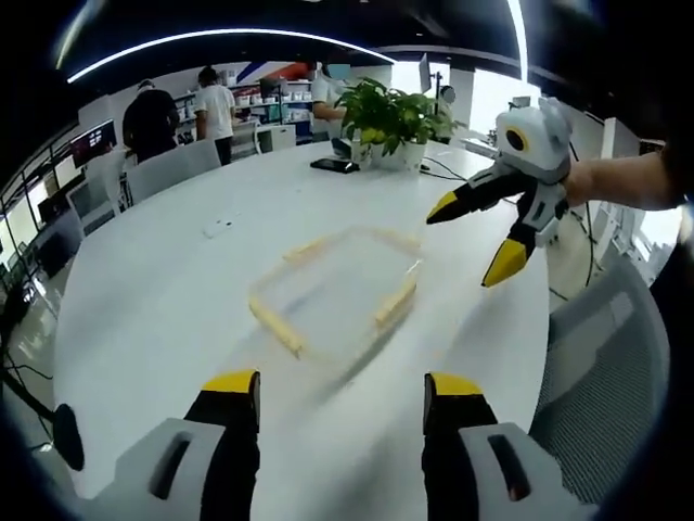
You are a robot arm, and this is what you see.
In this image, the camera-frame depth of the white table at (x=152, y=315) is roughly 9.3 inches.
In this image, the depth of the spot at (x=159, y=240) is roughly 15.1 inches.
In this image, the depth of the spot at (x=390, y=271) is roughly 12.6 inches.
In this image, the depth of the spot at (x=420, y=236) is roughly 15.7 inches.
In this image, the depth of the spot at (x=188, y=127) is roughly 133.8 inches.
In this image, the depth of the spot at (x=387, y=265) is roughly 13.1 inches.
